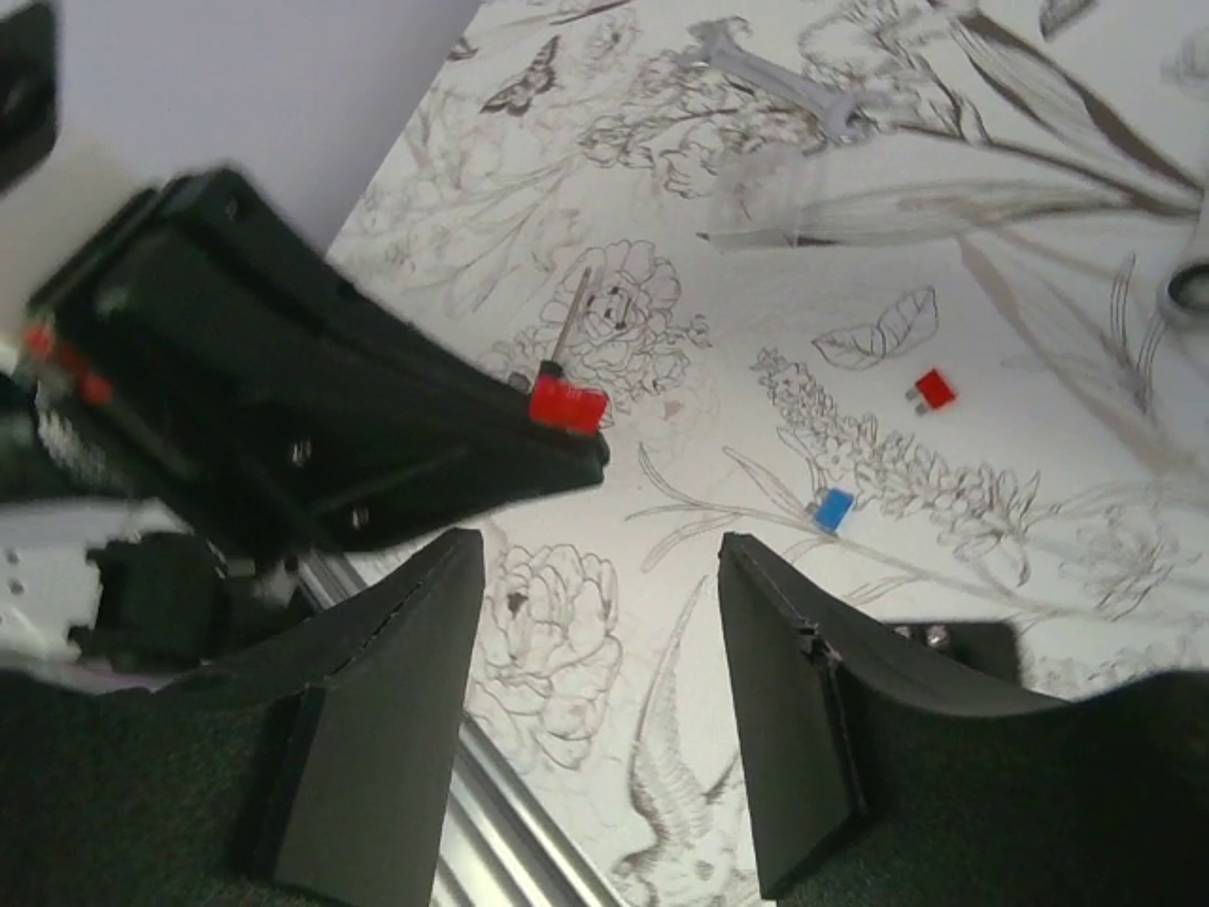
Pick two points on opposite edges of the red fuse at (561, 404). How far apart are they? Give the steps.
Real size ~ 2.0 cm
Edge pixels: (531, 394), (602, 418)
Size in pixels = sqrt((602 - 531)**2 + (418 - 394)**2) = 75 px
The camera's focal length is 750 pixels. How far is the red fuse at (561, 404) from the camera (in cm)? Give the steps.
Depth = focal length * real size / size in pixels = 750 * 2.0 / 75 = 20.0 cm
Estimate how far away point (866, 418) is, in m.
0.38
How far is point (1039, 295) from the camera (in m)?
0.35
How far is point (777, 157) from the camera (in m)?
0.46
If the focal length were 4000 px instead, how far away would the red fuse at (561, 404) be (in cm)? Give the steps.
Depth = focal length * real size / size in pixels = 4000 * 2.0 / 75 = 106.7 cm
